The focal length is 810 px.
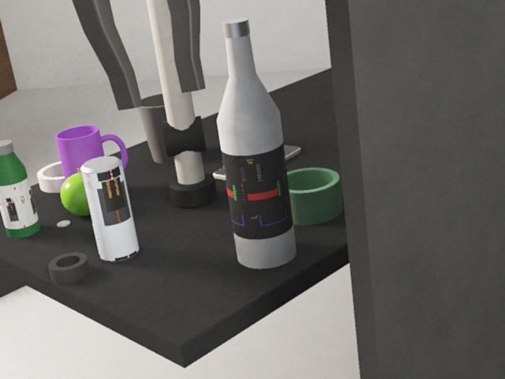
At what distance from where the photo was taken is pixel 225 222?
1.152m

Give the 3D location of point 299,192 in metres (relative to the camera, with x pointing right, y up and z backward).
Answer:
(0.063, -0.004, -1.094)

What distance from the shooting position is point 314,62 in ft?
15.235

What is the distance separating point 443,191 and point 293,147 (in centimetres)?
74.2

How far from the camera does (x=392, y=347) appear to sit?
2.108 feet

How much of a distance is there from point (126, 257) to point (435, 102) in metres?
0.567

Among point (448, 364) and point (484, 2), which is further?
point (448, 364)

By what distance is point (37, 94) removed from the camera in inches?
194.81

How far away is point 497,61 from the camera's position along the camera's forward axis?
26.60 inches

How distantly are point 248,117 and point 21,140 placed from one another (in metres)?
3.342

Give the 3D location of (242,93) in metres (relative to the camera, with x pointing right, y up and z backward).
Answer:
(-0.011, 0.111, -0.938)

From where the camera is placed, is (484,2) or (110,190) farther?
(110,190)

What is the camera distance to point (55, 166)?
55.75 inches

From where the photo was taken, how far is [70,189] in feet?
3.966

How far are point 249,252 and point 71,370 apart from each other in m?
1.222

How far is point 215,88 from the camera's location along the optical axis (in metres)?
4.536

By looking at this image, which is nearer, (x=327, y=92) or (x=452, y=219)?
(x=452, y=219)

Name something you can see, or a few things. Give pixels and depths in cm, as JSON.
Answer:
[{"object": "can", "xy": [110, 208], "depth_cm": 104.3}, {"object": "bottle", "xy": [16, 195], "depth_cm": 117.1}]
